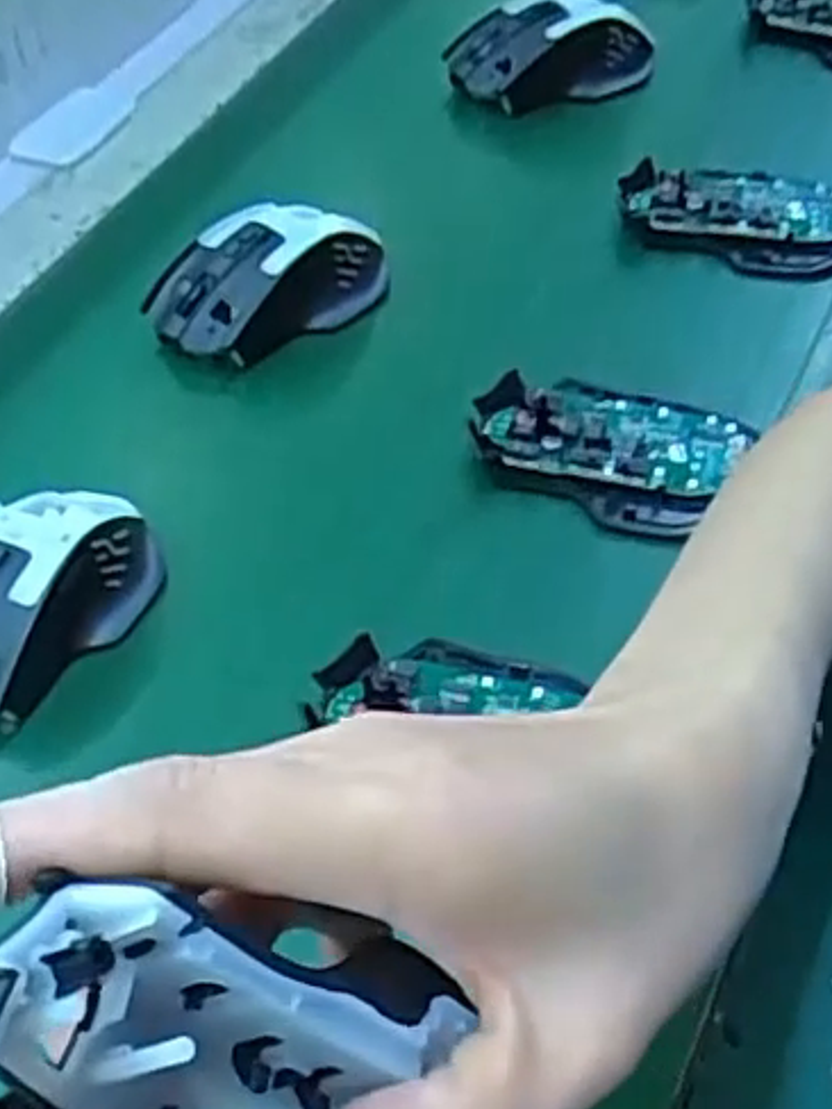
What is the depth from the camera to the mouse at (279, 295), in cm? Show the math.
Edges: (151, 328), (380, 237)
Physical size across the line of sight ≈ 10.8 cm
Size in pixels = √((380 - 151)² + (328 - 237)²) = 246 px
Focal length ≈ 1270 px
Distance from the camera = focal length × physical size / size in pixels = 1270 × 10.8 / 246 = 55.8 cm
